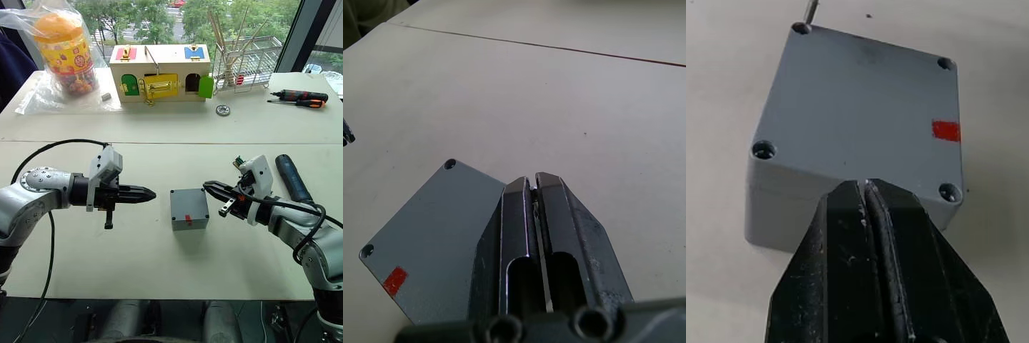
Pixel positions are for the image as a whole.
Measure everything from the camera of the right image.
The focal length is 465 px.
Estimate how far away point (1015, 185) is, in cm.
22.7
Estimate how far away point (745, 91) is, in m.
0.24
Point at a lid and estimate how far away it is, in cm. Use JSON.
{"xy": [861, 110], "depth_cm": 16.7}
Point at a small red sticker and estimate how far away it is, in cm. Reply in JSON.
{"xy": [944, 131], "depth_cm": 16.9}
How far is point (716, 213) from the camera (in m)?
0.19
